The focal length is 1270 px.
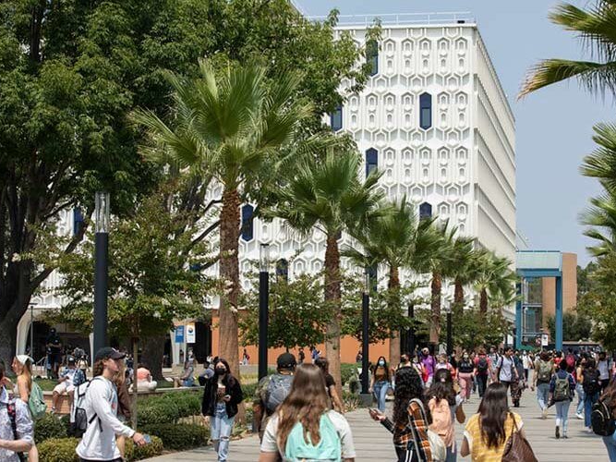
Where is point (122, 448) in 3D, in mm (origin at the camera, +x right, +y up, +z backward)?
(-1576, -1847, -10820)

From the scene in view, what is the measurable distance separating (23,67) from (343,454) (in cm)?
2716

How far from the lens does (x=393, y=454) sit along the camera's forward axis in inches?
816

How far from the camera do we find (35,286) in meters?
37.7

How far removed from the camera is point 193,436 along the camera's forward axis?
21.6 m

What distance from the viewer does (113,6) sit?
110 ft

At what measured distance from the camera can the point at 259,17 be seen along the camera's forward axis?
3852 centimetres

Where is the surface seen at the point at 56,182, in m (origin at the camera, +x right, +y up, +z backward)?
(-6.90, 1.33, -35.01)

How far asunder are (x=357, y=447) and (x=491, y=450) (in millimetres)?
12736

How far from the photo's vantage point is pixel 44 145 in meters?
32.0

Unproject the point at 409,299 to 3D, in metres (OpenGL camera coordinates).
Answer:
(3.72, -2.52, -46.45)

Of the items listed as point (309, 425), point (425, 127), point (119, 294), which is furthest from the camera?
point (425, 127)

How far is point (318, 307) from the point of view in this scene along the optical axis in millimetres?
33406

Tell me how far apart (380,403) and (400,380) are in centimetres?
1692

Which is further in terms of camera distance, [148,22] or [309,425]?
[148,22]

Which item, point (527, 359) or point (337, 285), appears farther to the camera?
point (527, 359)

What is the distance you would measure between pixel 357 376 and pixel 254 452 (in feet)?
76.4

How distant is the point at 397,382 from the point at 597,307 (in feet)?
74.8

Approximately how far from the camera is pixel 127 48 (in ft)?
111

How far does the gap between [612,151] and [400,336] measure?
24.1 meters

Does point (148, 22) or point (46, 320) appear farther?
point (148, 22)

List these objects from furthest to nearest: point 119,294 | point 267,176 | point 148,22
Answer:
point 148,22
point 267,176
point 119,294

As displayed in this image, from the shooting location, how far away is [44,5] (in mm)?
34166
